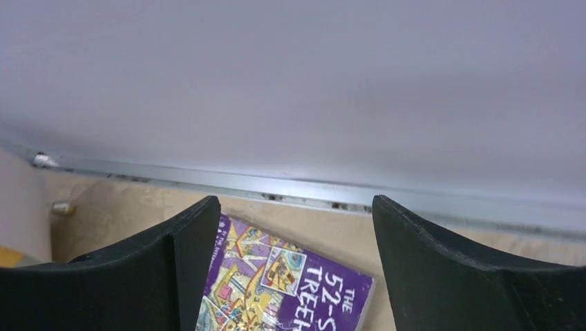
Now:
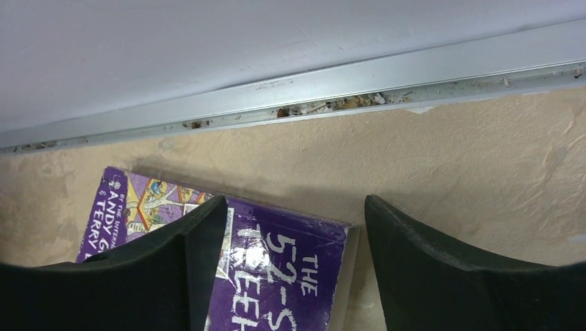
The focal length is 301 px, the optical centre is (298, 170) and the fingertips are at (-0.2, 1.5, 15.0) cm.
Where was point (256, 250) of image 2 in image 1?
[317, 282]
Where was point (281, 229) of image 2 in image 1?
[335, 272]
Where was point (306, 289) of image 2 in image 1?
[345, 308]
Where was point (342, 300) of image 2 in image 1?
[362, 320]
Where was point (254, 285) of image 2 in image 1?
[312, 302]
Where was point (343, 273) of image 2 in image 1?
[367, 303]
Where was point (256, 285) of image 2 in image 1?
[313, 302]
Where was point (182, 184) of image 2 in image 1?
[271, 234]
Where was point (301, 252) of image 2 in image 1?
[345, 286]
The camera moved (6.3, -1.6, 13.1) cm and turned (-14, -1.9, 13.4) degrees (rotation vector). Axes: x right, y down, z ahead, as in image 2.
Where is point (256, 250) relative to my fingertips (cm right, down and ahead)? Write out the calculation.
Match in image 1: (317, 282)
Lens distortion: small
With the camera's turn undone = (317, 282) rotated by (14, 1.9, -13.4) degrees = (342, 197)
Disparity in x = 342 - 256 = 86 px
Pixels from centre = 342 - 298 = 44 px
Depth = (focal length * move right - pixels from centre * move ahead) / disparity = (301 * 6.3 - 44 * 13.1) / 86 = (1896.3 - 576.4) / 86 = 1319.9 / 86 = 15.3 cm
Right of the camera = (x - centre x) * depth / focal length = (256 - 298) * 15.3 / 301 = -2.1 cm
Down from the camera = (y - centre y) * depth / focal length = (250 - 170) * 15.3 / 301 = 4.1 cm
Offset = (right, down, depth) - fingertips = (-2.1, 4.1, 15.3) - (-0.2, 1.5, 15.0) = (-1.9, 2.6, 0.3) cm
Would the fingertips close on that exact spot? no
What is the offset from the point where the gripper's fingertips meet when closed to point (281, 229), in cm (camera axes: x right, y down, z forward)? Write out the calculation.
Match in image 1: (335, 272)
Lens distortion: small
With the camera's turn undone = (335, 272) rotated by (14, 1.9, -13.4) degrees = (357, 184)
Disparity in x = 357 - 281 = 76 px
Pixels from centre = 357 - 298 = 59 px
Depth = (focal length * move right - pixels from centre * move ahead) / disparity = (301 * 6.3 - 59 * 13.1) / 76 = (1896.3 - 772.9) / 76 = 1123.4 / 76 = 14.8 cm
Right of the camera = (x - centre x) * depth / focal length = (281 - 298) * 14.8 / 301 = -0.8 cm
Down from the camera = (y - centre y) * depth / focal length = (229 - 170) * 14.8 / 301 = 2.9 cm
Offset = (right, down, depth) - fingertips = (-0.8, 2.9, 14.8) - (-0.2, 1.5, 15.0) = (-0.6, 1.4, -0.2) cm
Would the fingertips close on that exact spot? yes
